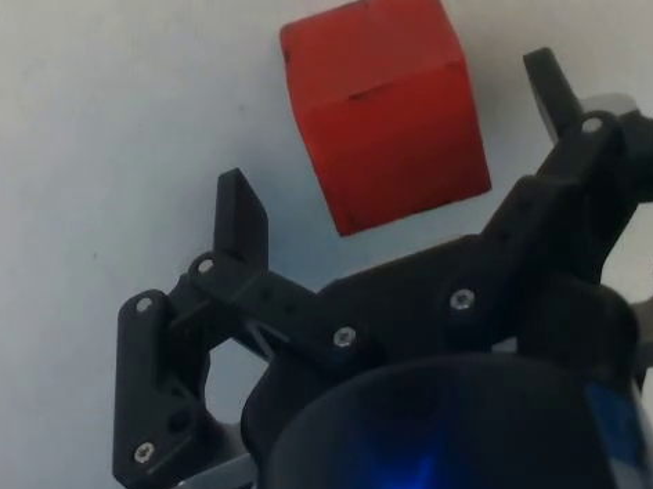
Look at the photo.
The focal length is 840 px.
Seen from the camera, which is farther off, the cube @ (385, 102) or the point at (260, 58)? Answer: point at (260, 58)
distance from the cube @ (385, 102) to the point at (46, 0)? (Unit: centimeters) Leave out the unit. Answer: 10.8
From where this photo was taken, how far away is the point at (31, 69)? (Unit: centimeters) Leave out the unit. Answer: 26.4
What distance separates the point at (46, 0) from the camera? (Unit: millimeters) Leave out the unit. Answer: 251
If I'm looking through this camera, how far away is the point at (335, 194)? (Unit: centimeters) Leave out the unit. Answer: 24.9
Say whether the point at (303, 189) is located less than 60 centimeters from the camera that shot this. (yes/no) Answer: Yes.
